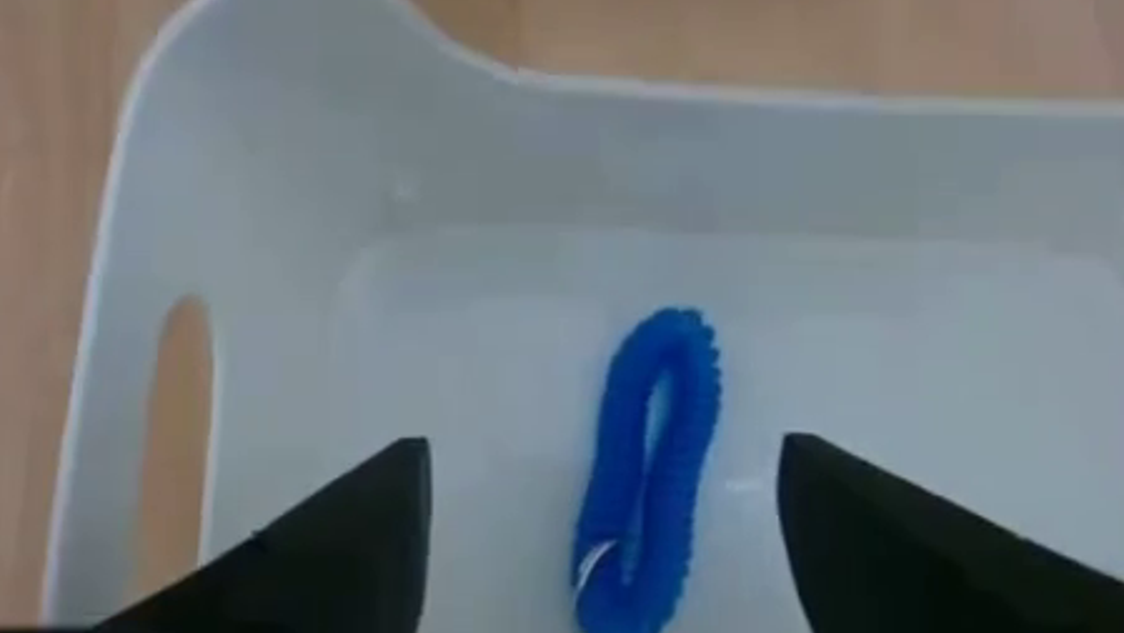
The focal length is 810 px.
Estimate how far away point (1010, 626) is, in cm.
6.2
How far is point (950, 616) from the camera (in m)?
0.07
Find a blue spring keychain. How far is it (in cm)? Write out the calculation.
Location: (642, 476)
Edges: (592, 473), (697, 493)
Size in pixels = sqrt((697 - 592)^2 + (493 - 473)^2) = 107 px
Actual size ≈ 2.2 cm
Distance = focal length * actual size / size in pixels = 810 * 2.2 / 107 = 16.7 cm
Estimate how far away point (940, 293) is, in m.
0.18
